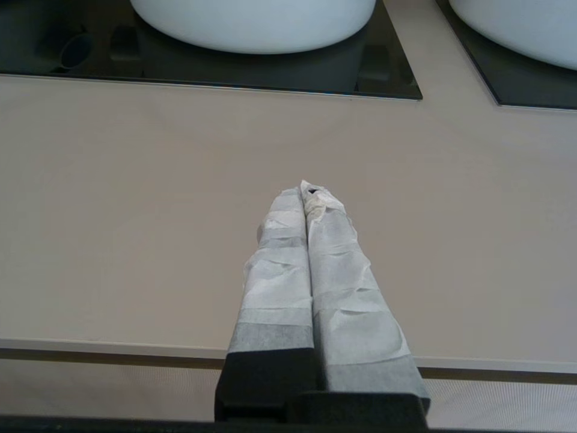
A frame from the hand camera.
Operator: Which is the closer of the two, pixel (100,202) or pixel (51,122)?
Robot: pixel (100,202)
Operator: Which is the closer of the two, pixel (401,45) or pixel (162,218)?
Robot: pixel (162,218)
Operator: Which is the closer of the two, pixel (46,142) or pixel (151,263)?
Robot: pixel (151,263)
Operator: I'm wondering how far pixel (100,202) is from pixel (162,218). Report lengths in inches.
Robot: 1.9
Operator: Is the camera more than 20 inches away from pixel (146,296)? Reply YES or NO.
Robot: NO.
